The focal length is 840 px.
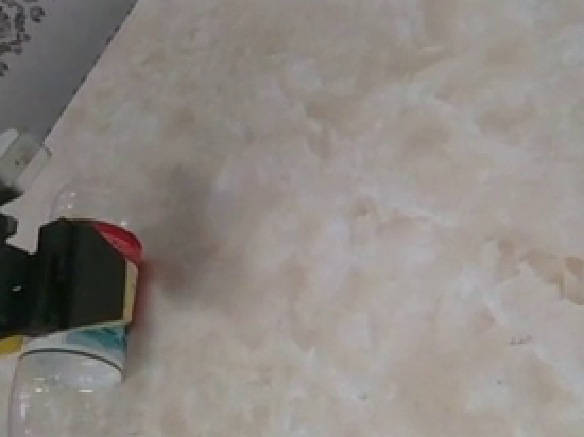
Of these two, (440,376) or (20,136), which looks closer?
(440,376)

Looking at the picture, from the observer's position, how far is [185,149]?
600 mm

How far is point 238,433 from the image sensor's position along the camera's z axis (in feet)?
1.48

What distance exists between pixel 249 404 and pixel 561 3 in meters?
0.28

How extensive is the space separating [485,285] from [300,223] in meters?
0.13

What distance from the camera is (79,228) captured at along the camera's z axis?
0.45 m

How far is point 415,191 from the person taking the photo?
0.46 meters

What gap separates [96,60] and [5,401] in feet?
1.16

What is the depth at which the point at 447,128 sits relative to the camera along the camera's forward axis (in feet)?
1.52

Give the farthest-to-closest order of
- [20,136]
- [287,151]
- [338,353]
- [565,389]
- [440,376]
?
[287,151]
[20,136]
[338,353]
[440,376]
[565,389]

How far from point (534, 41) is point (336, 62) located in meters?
0.14

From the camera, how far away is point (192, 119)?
2.005 feet

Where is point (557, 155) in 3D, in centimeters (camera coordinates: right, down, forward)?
(13.1, -3.1, 41.1)

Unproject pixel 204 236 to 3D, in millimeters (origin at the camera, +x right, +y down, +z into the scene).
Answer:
(-56, 12, 543)

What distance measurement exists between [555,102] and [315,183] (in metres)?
0.15

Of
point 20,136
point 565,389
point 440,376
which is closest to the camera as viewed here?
point 565,389

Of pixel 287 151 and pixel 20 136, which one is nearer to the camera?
pixel 20 136

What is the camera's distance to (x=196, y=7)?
68.0 cm

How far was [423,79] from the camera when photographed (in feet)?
1.60

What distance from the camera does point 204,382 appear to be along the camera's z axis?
484 millimetres

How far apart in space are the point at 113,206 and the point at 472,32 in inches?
11.50

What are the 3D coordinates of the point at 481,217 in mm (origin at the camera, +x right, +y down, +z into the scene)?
(95, 0, 421)

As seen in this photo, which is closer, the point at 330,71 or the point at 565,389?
the point at 565,389
